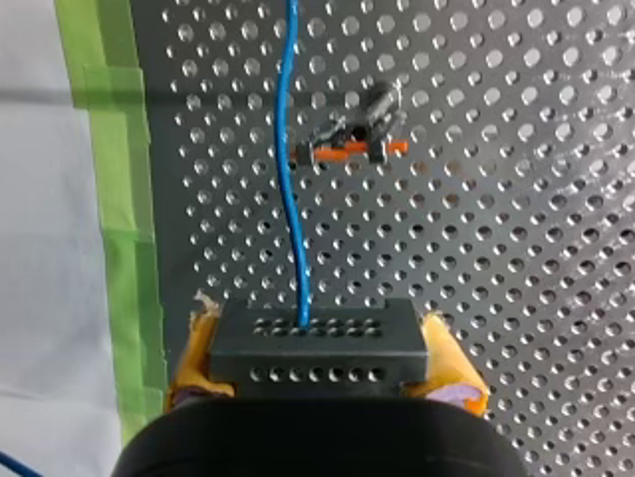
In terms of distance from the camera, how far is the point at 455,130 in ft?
1.17

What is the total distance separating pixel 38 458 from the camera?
1.697 feet

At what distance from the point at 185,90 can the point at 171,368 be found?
0.21 m

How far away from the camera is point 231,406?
0.269ft

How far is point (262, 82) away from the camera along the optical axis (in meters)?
0.36

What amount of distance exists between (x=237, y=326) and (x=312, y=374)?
0.063 feet

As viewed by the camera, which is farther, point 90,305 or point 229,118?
point 90,305

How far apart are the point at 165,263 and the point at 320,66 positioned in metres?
0.17

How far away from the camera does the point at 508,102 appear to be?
342 millimetres

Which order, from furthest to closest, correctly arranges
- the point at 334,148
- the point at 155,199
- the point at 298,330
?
1. the point at 155,199
2. the point at 334,148
3. the point at 298,330

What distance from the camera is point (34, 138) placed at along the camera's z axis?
0.41 meters

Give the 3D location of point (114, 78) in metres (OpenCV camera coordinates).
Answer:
(-0.130, -0.102, 0.383)

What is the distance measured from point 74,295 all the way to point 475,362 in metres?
0.30

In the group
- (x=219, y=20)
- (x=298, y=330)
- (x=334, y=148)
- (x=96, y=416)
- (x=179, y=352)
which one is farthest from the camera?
(x=96, y=416)

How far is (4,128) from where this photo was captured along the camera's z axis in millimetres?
415

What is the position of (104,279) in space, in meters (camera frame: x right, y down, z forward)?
(-0.157, 0.030, 0.438)

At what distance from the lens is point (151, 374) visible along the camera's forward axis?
1.497 ft

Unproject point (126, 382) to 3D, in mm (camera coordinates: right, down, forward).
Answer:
(-150, 113, 464)

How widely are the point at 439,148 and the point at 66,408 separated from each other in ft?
1.20

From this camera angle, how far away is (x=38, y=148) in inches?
16.31

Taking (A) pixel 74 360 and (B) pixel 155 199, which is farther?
(A) pixel 74 360

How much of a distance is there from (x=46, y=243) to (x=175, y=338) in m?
0.12

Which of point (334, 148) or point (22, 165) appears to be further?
point (22, 165)
